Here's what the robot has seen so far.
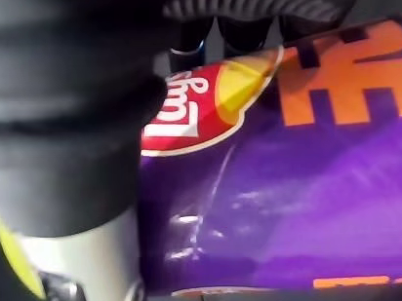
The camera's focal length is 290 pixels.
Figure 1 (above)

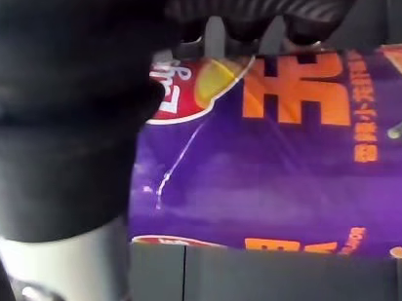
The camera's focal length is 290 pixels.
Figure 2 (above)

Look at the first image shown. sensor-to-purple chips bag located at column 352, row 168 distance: 7 centimeters
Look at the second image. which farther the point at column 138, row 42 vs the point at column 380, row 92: the point at column 380, row 92
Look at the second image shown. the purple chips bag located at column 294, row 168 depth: 8 centimeters
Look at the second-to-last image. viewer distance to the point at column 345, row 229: 7 centimeters
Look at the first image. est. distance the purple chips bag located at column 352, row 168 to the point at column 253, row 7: 5 centimeters
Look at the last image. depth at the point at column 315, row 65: 9 centimeters
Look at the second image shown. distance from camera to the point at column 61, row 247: 6 centimeters
